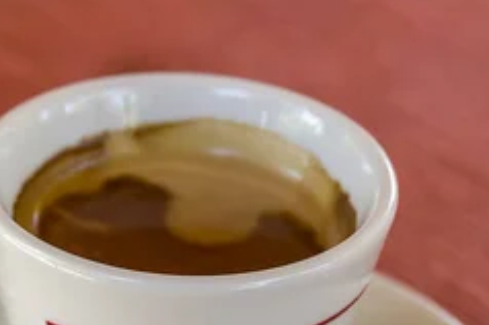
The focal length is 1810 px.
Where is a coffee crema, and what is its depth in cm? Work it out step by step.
Pixel: (185, 198)
Endpoints: (17, 198), (350, 202)
Size in pixels = √((350 − 17)² + (202 − 198)²) = 333 px
Actual size ≈ 6.0 cm
Depth = focal length × actual size / size in pixels = 1810 × 6.0 / 333 = 32.6 cm
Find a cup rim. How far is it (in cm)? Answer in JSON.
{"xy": [185, 282], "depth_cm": 27.1}
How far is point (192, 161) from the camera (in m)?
0.33
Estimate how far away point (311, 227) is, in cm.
32.1
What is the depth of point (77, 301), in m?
0.28
